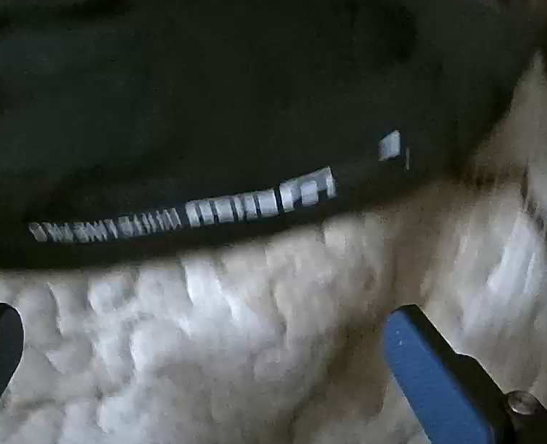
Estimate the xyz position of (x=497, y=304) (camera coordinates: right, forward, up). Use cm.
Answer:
(8.2, 14.5, -3.1)

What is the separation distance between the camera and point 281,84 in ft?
0.589

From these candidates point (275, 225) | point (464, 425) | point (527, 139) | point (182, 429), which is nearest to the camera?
point (464, 425)

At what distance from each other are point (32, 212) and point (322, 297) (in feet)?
0.350

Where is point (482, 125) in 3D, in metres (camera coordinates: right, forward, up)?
(0.079, 0.150, 0.033)

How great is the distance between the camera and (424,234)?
156 millimetres

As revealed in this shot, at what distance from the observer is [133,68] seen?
18.0 centimetres

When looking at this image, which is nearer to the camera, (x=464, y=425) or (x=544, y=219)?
(x=464, y=425)

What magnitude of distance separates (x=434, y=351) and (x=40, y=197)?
13.9 cm

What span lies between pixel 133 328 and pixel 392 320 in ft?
0.262

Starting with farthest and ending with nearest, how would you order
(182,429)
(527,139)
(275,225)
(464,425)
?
(527,139) > (275,225) > (182,429) > (464,425)

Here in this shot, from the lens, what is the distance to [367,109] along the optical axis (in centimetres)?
16.7

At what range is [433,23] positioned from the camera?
0.618 feet

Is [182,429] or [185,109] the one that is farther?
[185,109]

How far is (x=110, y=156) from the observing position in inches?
6.29

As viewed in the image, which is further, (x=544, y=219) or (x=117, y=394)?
(x=544, y=219)

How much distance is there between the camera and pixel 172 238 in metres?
0.150

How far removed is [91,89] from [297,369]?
141mm

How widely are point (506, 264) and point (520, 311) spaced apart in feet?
0.061

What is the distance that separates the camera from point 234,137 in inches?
6.56

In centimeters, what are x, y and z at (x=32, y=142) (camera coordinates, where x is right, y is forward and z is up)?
(-9.7, 15.9, 3.1)

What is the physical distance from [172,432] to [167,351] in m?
0.026

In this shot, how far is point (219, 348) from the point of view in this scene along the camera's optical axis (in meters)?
0.133
